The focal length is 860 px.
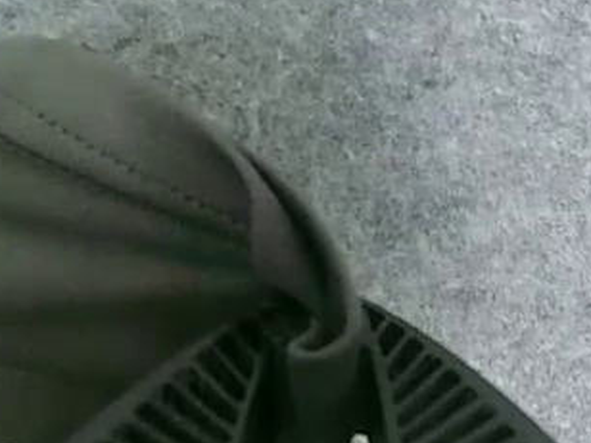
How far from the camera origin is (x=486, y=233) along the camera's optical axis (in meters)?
0.246

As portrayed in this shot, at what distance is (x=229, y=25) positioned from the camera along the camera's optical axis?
0.766ft

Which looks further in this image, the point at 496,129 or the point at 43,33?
the point at 496,129

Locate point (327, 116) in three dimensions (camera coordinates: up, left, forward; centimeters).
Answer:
(2.9, -0.9, 23.8)

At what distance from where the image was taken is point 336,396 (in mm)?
126

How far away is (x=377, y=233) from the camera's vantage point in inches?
9.31

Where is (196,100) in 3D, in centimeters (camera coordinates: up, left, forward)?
(3.2, 2.6, 22.8)

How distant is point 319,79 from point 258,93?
1.8 centimetres

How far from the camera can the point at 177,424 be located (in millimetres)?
104

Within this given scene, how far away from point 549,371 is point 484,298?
29 mm

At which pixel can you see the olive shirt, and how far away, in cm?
[6,213], 16.9 cm

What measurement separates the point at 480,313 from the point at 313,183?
0.060 m

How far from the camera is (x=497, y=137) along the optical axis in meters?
0.252

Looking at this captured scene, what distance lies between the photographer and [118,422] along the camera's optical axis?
10.2 centimetres

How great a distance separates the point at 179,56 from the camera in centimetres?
22.8

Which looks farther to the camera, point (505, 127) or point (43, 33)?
point (505, 127)

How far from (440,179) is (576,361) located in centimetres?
6.7
